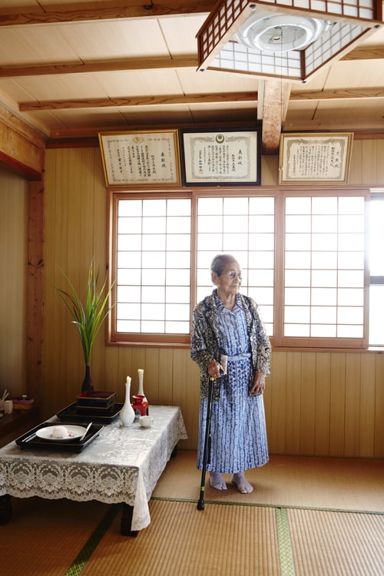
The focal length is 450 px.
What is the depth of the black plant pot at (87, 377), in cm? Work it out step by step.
Edges: (88, 365), (86, 392)
Physical size: about 22.8 cm
Size in the image = sqrt((88 - 86)^2 + (392 - 365)^2) = 27 px
Distance = focal length * physical size / size in the image = 450 * 22.8 / 27 = 380.0 cm
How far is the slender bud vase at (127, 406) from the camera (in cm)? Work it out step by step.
Edges: (127, 375), (127, 426)
Physical size: about 36.1 cm
Size in the image = 426 - 375 = 51 px
Distance = focal length * physical size / size in the image = 450 * 36.1 / 51 = 318.5 cm
